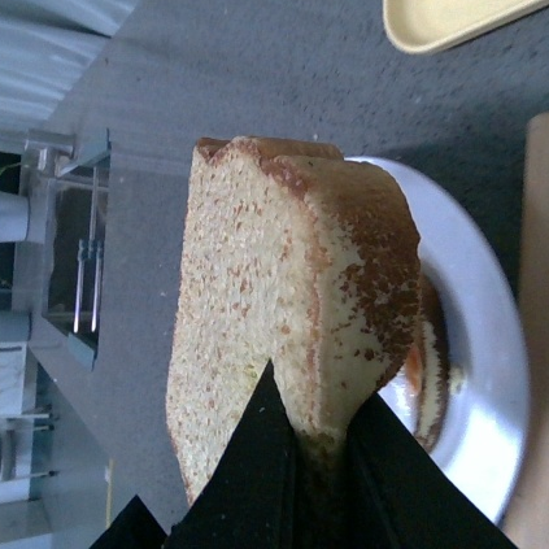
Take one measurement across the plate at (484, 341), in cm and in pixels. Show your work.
Actual span ~ 13.1 cm
Edges: (414, 168), (508, 503)
Span in the image = sqrt((508 - 414)**2 + (503 - 168)**2) = 348 px
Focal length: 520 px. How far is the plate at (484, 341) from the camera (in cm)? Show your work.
Distance = focal length * actual span / span in the image = 520 * 13.1 / 348 = 19.6 cm
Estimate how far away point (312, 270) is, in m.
0.076
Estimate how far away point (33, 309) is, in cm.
149.2
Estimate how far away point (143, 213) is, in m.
0.655
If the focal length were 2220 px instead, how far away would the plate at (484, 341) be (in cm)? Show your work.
Distance = focal length * actual span / span in the image = 2220 * 13.1 / 348 = 83.6 cm
